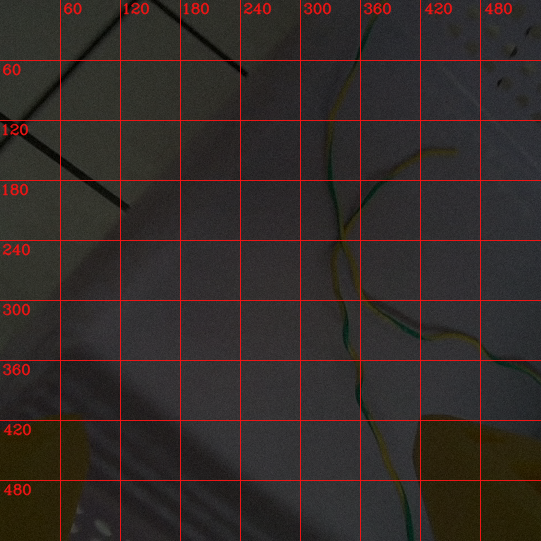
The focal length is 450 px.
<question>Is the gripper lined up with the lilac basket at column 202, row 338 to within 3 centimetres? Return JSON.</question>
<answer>{"estimate": false}</answer>
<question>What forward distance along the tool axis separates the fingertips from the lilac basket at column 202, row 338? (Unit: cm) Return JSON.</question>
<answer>{"estimate_cm": 11.1}</answer>
